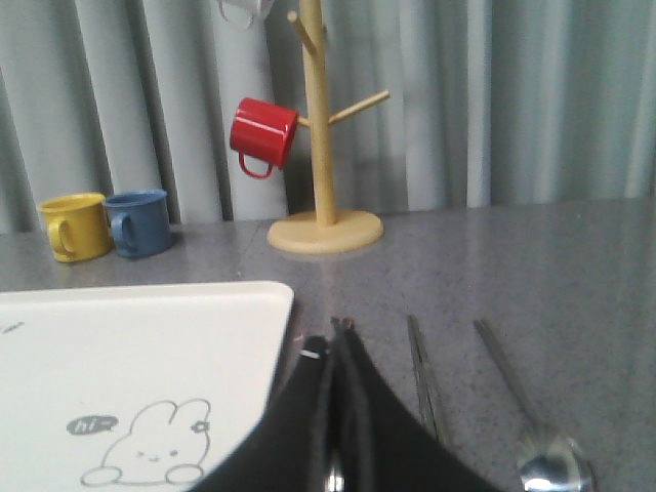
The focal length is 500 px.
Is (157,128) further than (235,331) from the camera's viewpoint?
Yes

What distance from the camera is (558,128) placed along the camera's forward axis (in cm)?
68.1

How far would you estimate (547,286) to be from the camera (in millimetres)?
459

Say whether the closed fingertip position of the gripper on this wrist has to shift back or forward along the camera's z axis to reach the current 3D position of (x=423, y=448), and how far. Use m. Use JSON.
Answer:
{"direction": "back", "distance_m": 0.046}

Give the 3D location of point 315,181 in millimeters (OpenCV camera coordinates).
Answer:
(-12, -65, 631)

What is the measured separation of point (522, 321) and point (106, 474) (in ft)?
1.013

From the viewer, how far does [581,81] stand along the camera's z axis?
673mm

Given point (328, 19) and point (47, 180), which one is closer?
point (328, 19)

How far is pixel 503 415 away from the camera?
30.0 cm

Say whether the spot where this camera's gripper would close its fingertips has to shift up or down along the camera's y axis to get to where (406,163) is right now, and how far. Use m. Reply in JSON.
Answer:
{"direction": "up", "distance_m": 0.131}

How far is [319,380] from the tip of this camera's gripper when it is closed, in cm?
2.7

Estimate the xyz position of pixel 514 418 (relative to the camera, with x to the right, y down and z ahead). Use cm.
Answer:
(11.0, 10.8, 29.7)

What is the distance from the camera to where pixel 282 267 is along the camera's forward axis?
551 millimetres

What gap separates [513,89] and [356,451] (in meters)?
0.699

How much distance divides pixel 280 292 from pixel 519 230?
32.0 centimetres

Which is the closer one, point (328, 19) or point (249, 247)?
point (249, 247)

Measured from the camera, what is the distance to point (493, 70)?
0.674 meters

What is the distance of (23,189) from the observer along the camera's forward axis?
761 millimetres

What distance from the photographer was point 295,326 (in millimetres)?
421

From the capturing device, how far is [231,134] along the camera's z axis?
1.957 ft

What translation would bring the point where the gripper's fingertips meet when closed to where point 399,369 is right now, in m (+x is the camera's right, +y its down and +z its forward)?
(0.049, 0.062, 0.235)

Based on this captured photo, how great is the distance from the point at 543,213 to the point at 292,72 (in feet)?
1.276

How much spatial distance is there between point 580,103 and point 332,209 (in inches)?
14.38

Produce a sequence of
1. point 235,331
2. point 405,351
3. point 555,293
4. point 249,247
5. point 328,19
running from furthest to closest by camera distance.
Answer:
point 328,19
point 249,247
point 555,293
point 235,331
point 405,351

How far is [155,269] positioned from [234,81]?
0.916 feet

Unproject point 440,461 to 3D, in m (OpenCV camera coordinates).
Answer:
(0.015, 0.030, 0.067)

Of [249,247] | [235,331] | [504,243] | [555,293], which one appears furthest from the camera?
[249,247]
